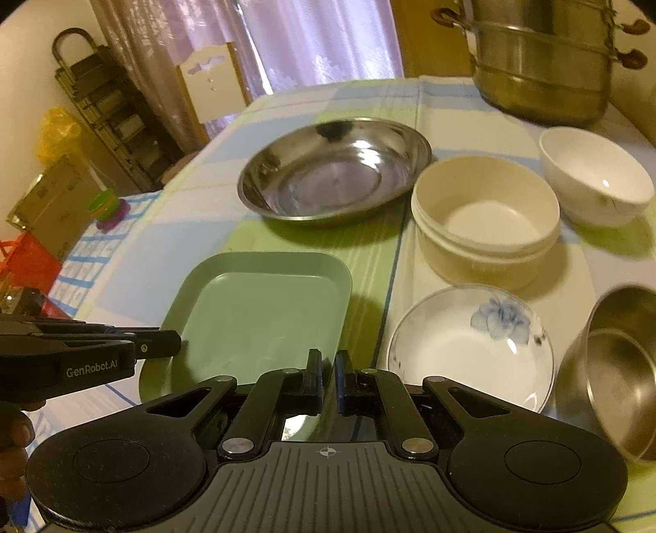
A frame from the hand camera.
What depth does the camera see the flower-pattern saucer at (471, 344) at in inches?
7.2
How do the green rectangular tray at (258, 311) and the rack at (107, 107) compare, which is closer to the camera?
green rectangular tray
When you look at this picture and think about how far things are from the camera, which would you say is nearer, the wide steel dish at (332, 170) or the cream bowl at (485, 219)?
cream bowl
What is the depth value of point (272, 213) in inches?
10.7
Is it point (382, 335) or point (437, 123) that's closer to the camera?
point (382, 335)
